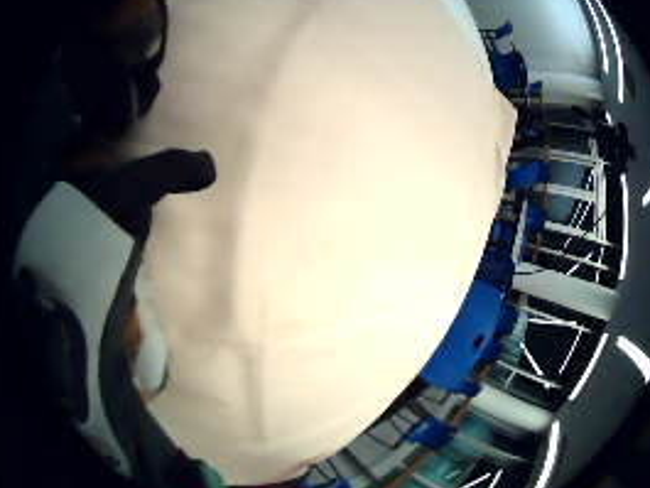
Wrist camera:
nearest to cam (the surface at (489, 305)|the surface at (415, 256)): the surface at (415, 256)
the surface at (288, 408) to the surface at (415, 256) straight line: 212 mm
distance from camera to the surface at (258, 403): 132 mm
